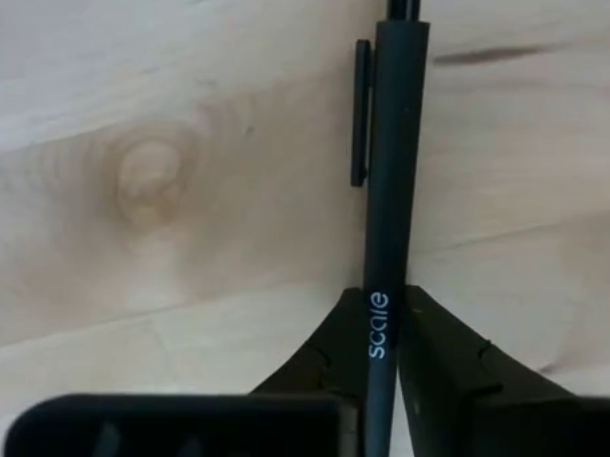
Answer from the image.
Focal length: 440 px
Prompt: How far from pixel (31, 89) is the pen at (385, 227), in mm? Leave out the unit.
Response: 80

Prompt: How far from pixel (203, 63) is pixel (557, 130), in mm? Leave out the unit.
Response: 80

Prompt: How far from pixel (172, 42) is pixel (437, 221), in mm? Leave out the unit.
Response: 71

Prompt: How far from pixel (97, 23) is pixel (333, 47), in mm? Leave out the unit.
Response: 48

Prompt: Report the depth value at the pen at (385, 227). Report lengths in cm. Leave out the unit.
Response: 9.3

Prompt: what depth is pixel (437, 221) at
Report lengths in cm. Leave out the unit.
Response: 10.4

